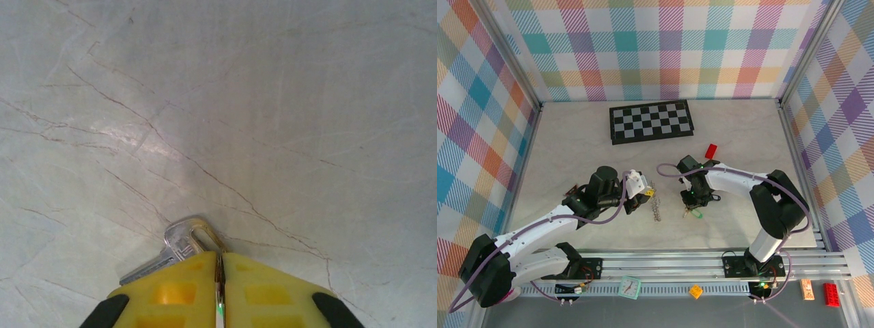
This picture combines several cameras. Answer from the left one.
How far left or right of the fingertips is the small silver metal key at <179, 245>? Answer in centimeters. Left by 1.5 centimeters.
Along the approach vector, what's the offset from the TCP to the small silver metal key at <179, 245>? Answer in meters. 0.009 meters.
